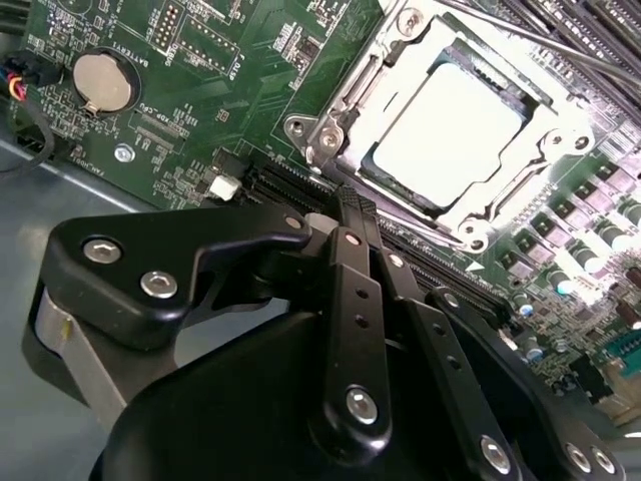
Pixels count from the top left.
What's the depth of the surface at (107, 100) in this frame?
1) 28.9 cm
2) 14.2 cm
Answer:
2
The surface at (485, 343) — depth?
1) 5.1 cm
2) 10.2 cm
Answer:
2
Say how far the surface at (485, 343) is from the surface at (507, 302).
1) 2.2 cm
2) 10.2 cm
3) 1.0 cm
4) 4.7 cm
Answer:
2
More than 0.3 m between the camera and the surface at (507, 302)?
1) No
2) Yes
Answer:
1
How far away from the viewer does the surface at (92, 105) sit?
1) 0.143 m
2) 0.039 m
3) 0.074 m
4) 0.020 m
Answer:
1
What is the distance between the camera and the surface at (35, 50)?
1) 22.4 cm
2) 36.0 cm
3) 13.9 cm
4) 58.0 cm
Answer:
3
